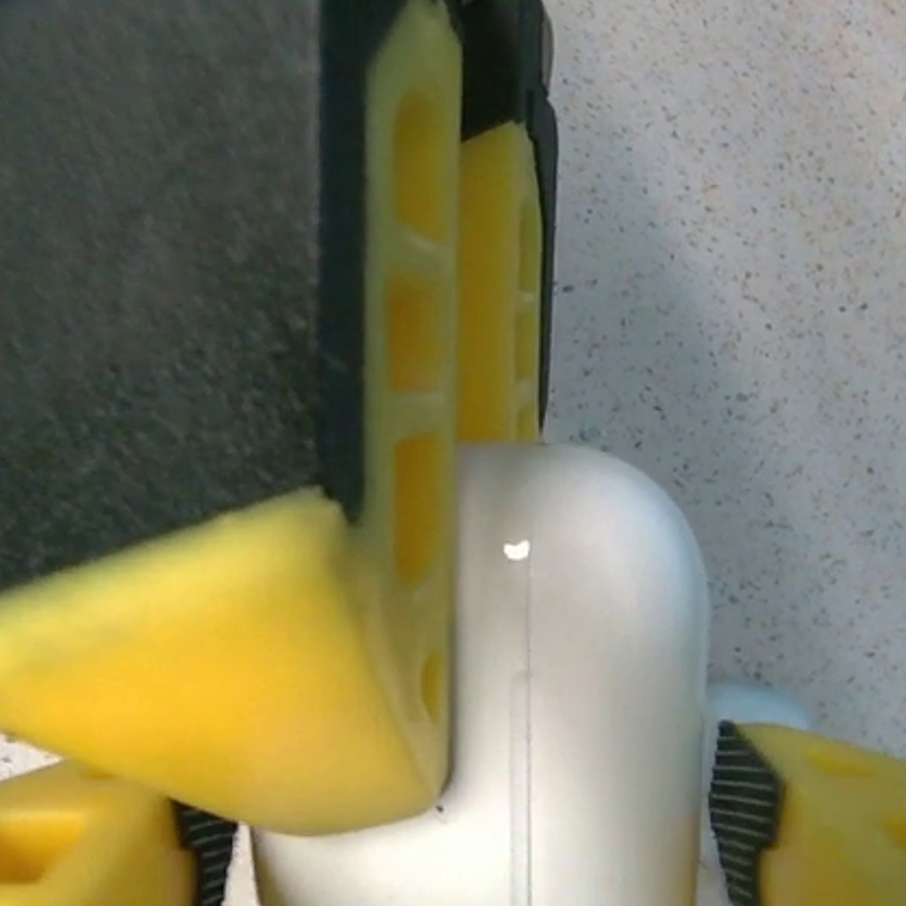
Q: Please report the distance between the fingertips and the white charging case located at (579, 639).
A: 2.6 cm
